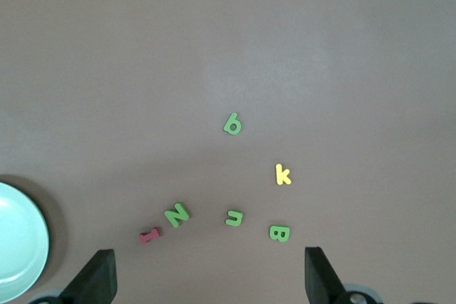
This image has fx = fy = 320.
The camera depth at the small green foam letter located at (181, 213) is 516mm.
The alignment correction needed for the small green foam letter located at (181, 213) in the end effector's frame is 67mm to the left and 106mm down.
